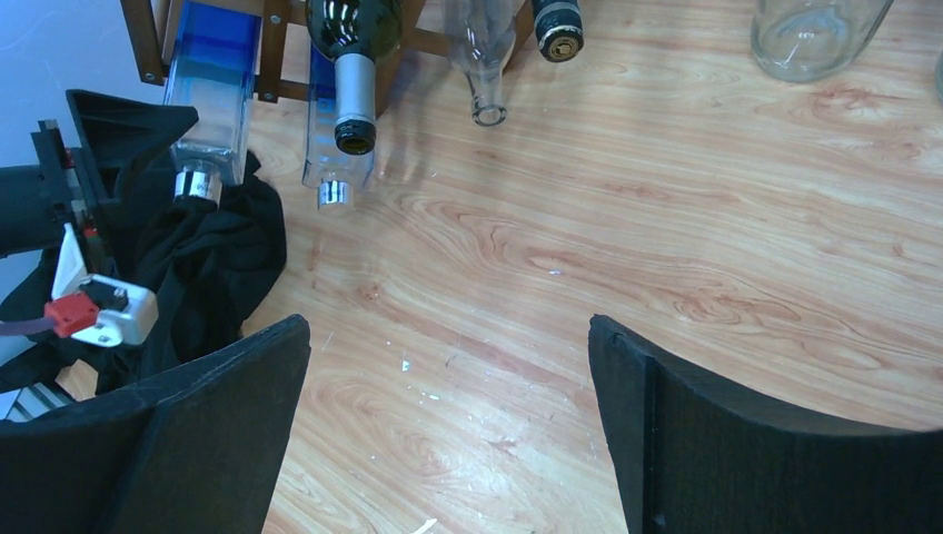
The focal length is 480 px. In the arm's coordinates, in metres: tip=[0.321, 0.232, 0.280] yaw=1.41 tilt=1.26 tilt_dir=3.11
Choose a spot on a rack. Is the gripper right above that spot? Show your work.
Rack: pixel (155, 36)
Going straight down, the gripper lands at: (581, 400)
Error right in the picture ≈ -0.303 m
Error up in the picture ≈ 0.290 m
Picture right, in the arm's axes = (cos(yaw), sin(yaw)) = (cos(1.41), sin(1.41)) = (0.160, 0.987)
Picture up, in the arm's axes = (-sin(yaw), cos(yaw)) = (-0.987, 0.160)
Move = error right · picture right + error up · picture up = -0.303 · (0.160, 0.987) + 0.290 · (-0.987, 0.160) = (-0.335, -0.253) m
New position = tip + move = (0.321, 0.232) + (-0.335, -0.253) = (-0.014, -0.021) m
Length of the move = √((-0.335)² + (-0.253)²) = 0.420 m
Lined up (within 0.02 m)? 0.420 ≥ 0.02, so no
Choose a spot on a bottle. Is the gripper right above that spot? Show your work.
Bottle: pixel (355, 27)
Going straight down, the gripper lands at: (581, 400)
Error right in the picture ≈ -0.112 m
Error up in the picture ≈ 0.247 m
Picture right, in the arm's axes = (cos(yaw), sin(yaw)) = (cos(1.41), sin(1.41)) = (0.160, 0.987)
Picture up, in the arm's axes = (-sin(yaw), cos(yaw)) = (-0.987, 0.160)
Move = error right · picture right + error up · picture up = -0.112 · (0.160, 0.987) + 0.247 · (-0.987, 0.160) = (-0.262, -0.071) m
New position = tip + move = (0.321, 0.232) + (-0.262, -0.071) = (0.059, 0.161) m
Length of the move = √((-0.262)² + (-0.071)²) = 0.271 m
Lined up (within 0.02 m)? 0.271 ≥ 0.02, so no
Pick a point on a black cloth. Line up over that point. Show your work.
Black cloth: pixel (210, 250)
Going straight down, the gripper lands at: (581, 400)
Error right in the picture ≈ -0.367 m
Error up in the picture ≈ 0.158 m
Picture right, in the arm's axes = (cos(yaw), sin(yaw)) = (cos(1.41), sin(1.41)) = (0.160, 0.987)
Picture up, in the arm's axes = (-sin(yaw), cos(yaw)) = (-0.987, 0.160)
Move = error right · picture right + error up · picture up = -0.367 · (0.160, 0.987) + 0.158 · (-0.987, 0.160) = (-0.215, -0.337) m
New position = tip + move = (0.321, 0.232) + (-0.215, -0.337) = (0.106, -0.105) m
Length of the move = √((-0.215)² + (-0.337)²) = 0.400 m
Lined up already (within 0.02 m)? 0.400 ≥ 0.02, so no
